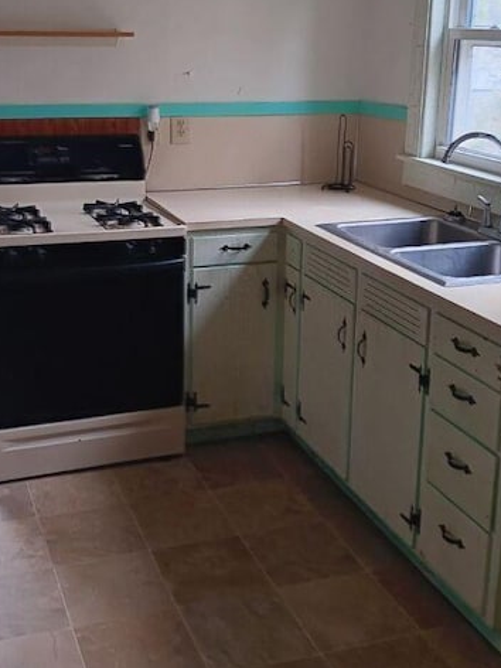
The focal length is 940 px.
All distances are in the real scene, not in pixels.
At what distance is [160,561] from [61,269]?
3.26ft

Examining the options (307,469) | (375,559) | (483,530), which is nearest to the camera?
(483,530)

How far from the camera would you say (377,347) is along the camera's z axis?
290cm

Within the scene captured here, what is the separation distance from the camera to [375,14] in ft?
12.9

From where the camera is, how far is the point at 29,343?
3161mm

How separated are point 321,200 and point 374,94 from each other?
1.92 feet

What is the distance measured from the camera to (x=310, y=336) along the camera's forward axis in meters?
3.34

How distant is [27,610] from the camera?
263 centimetres

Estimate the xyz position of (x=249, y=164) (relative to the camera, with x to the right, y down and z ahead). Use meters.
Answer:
(0.00, -0.72, 3.97)

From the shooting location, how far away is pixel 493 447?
2387mm

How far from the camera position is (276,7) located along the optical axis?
3.83 m

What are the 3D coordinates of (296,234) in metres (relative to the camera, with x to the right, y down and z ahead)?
(0.16, -0.36, 3.36)

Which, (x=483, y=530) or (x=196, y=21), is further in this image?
(x=196, y=21)

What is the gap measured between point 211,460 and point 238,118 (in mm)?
1424

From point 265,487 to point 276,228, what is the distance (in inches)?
36.6

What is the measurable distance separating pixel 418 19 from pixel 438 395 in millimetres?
1724

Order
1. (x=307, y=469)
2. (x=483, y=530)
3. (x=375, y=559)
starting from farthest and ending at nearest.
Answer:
(x=307, y=469) > (x=375, y=559) > (x=483, y=530)

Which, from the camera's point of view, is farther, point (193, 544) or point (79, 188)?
point (79, 188)

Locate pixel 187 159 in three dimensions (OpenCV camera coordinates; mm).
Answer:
(-262, -730, 3856)

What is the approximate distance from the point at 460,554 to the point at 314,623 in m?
0.43

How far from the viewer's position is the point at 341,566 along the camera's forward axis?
2.90 m

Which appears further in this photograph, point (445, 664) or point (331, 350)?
point (331, 350)

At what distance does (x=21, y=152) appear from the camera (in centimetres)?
355
